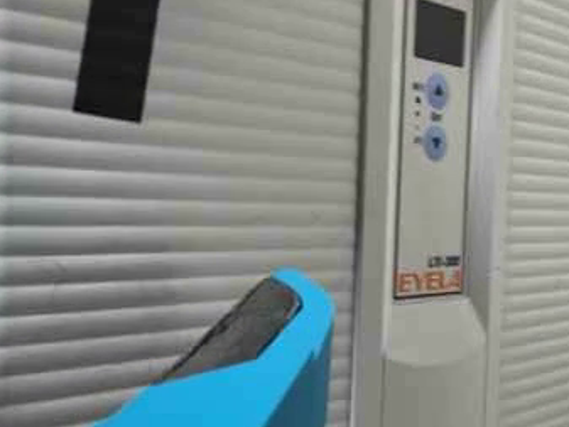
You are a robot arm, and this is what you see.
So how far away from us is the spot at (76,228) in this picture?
19 centimetres.
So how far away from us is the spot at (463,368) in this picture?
28 centimetres.
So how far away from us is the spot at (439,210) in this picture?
28 centimetres.
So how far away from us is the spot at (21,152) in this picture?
19 centimetres.
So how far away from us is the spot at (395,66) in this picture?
26 centimetres.
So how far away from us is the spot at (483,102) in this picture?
29 centimetres.
